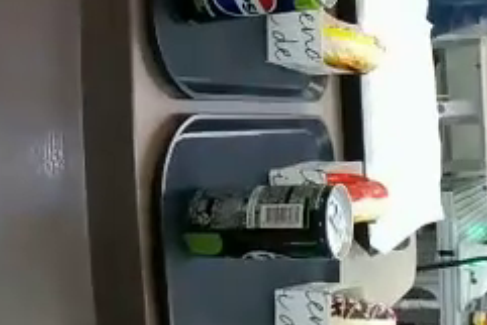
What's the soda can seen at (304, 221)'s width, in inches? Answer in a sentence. The estimated width of the soda can seen at (304, 221) is 2.0 in.
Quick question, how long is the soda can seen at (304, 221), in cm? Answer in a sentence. Lengthwise, the soda can seen at (304, 221) comes in at around 11.8 cm.
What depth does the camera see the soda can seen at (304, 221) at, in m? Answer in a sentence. The soda can seen at (304, 221) sits 0.490 m from the camera.
